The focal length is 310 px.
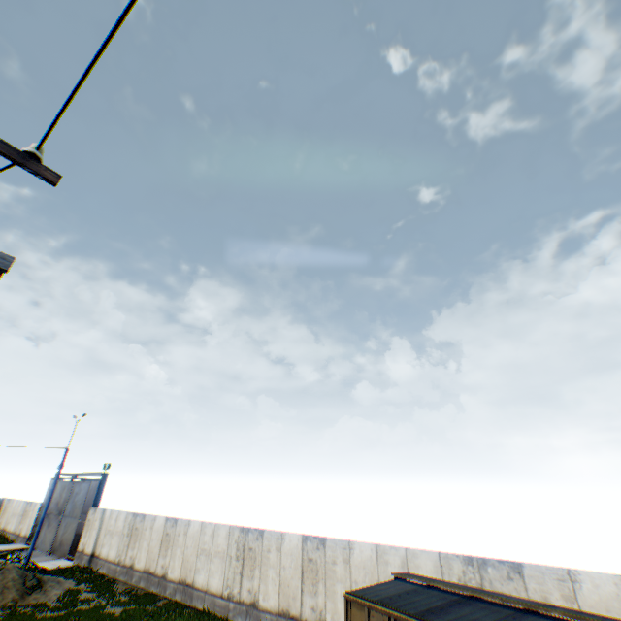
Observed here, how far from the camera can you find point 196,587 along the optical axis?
16438mm

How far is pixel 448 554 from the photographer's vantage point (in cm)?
1084

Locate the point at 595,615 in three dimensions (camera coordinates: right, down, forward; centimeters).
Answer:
(450, 482, 490)

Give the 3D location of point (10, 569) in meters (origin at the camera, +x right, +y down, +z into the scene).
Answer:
(-16.87, 14.52, 17.44)

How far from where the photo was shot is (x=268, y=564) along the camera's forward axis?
1460 cm

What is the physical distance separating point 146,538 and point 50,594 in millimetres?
4889

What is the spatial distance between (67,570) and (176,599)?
37.4ft

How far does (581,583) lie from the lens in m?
8.84

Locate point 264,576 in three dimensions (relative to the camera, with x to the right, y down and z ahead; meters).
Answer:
(-2.15, 12.41, 14.47)

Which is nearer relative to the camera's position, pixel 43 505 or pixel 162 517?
pixel 162 517

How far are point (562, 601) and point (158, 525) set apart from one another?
21.1 meters

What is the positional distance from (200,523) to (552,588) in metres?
16.7

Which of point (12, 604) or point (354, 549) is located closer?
point (354, 549)

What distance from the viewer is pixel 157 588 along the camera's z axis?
17922 mm

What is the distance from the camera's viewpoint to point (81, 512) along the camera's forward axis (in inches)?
1035

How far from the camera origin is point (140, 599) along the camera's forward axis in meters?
16.9

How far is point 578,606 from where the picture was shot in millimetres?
8711

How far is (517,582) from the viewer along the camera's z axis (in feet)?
31.5

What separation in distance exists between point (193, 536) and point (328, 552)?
30.6 ft

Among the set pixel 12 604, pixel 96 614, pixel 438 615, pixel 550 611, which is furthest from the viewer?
pixel 12 604

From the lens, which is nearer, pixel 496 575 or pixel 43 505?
pixel 496 575

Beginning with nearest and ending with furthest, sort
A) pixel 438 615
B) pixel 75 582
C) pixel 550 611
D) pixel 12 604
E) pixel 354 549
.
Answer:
pixel 550 611 → pixel 438 615 → pixel 354 549 → pixel 12 604 → pixel 75 582

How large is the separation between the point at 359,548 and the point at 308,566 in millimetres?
2715
